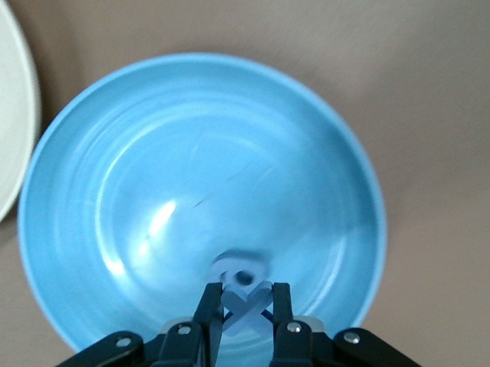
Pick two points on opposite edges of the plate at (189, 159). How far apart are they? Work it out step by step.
Real size ~ 19.2 cm
Edges: (19, 208), (378, 186)
Size in pixels = sqrt((378 - 19)**2 + (208 - 186)**2) = 360 px
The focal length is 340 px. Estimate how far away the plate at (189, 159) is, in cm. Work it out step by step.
Distance from the camera = focal length * real size / size in pixels = 340 * 19.2 / 360 = 18.1 cm
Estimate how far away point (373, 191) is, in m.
0.175
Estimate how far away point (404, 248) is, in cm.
20.8
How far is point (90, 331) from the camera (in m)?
0.205
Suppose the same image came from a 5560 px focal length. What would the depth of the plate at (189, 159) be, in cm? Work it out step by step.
Distance from the camera = focal length * real size / size in pixels = 5560 * 19.2 / 360 = 296.5 cm
